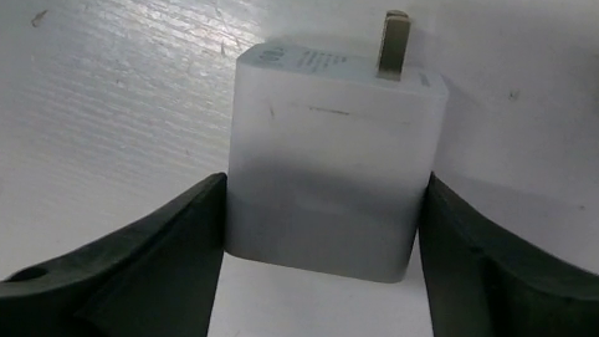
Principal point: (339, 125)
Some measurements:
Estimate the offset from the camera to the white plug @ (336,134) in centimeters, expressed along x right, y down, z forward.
-0.1, 0.2, 12.2
